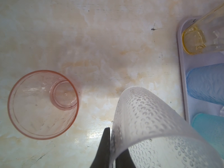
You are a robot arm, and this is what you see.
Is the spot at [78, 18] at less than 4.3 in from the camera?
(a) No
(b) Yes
(a) No
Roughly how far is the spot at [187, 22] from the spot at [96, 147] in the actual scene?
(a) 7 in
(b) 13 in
(b) 13 in
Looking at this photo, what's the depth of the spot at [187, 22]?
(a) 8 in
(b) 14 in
(a) 8 in
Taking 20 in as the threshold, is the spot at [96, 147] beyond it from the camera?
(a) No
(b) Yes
(a) No
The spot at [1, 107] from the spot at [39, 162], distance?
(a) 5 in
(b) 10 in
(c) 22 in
(a) 5 in
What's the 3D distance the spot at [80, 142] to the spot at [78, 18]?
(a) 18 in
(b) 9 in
(b) 9 in
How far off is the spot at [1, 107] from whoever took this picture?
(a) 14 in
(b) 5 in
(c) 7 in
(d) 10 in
(c) 7 in
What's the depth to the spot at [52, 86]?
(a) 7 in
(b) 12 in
(a) 7 in
